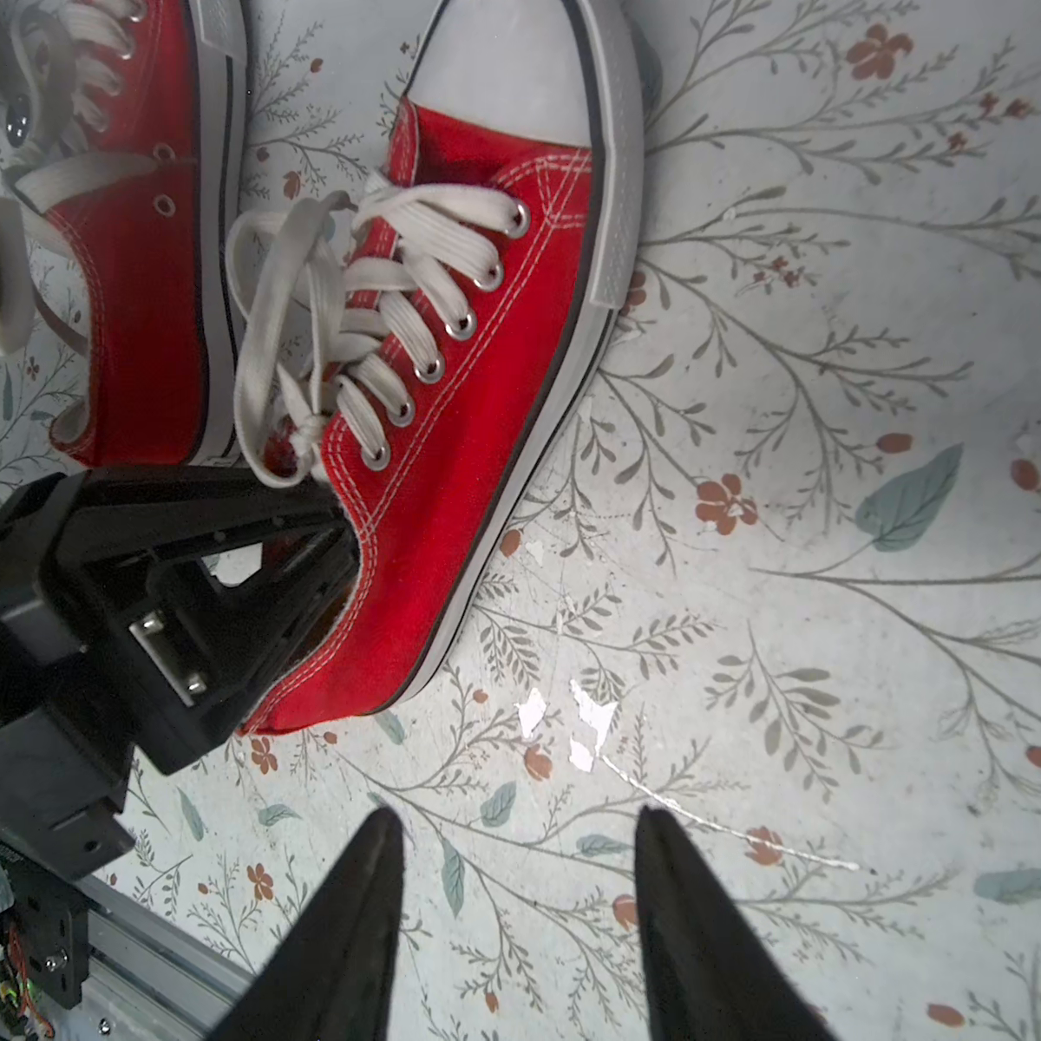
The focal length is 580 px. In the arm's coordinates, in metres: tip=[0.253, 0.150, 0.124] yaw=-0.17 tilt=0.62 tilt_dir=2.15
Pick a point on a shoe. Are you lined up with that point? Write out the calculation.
Shoe: pixel (467, 312)
Spot straight below the gripper: (677, 663)
Offset right in the image ≈ -0.051 m
Offset up in the image ≈ 0.103 m
Image right, in the arm's axes = (cos(yaw), sin(yaw)) = (cos(-0.17), sin(-0.17)) = (0.986, -0.169)
Image up, in the arm's axes = (-sin(yaw), cos(yaw)) = (0.169, 0.986)
Move = offset right * image right + offset up * image up = -0.051 * (0.986, -0.169) + 0.103 * (0.169, 0.986) = (-0.033, 0.110) m
Goal = tip + move = (0.253, 0.150) + (-0.033, 0.110) = (0.220, 0.260) m
Distance to move = sqrt((-0.033)^2 + 0.110^2) = 0.115 m
Lined up (within 0.02 m)? 0.115 >= 0.02, so no
